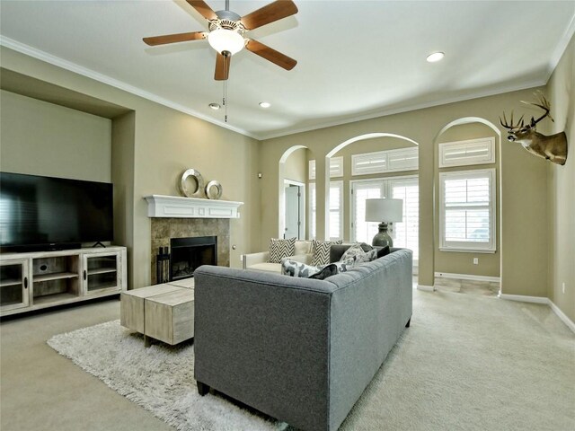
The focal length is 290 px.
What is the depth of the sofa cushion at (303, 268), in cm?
166.4
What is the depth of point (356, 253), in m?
2.31
